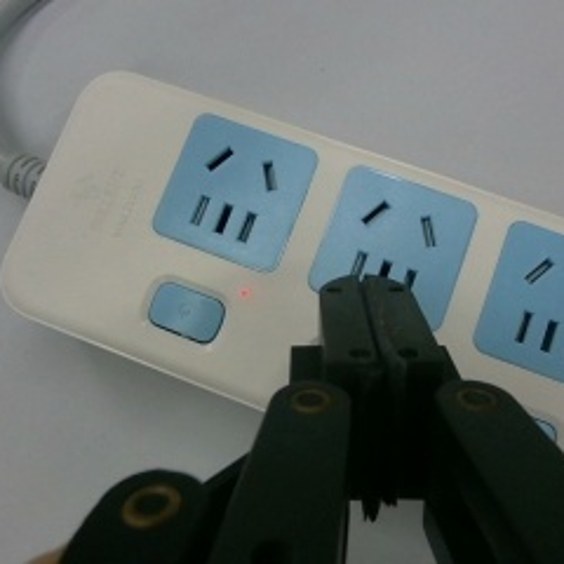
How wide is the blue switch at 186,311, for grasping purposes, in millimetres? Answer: Something like 11 mm.
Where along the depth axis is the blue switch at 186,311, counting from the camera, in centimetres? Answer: I'd say 12.5 cm.
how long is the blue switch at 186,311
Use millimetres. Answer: Around 18 mm long.
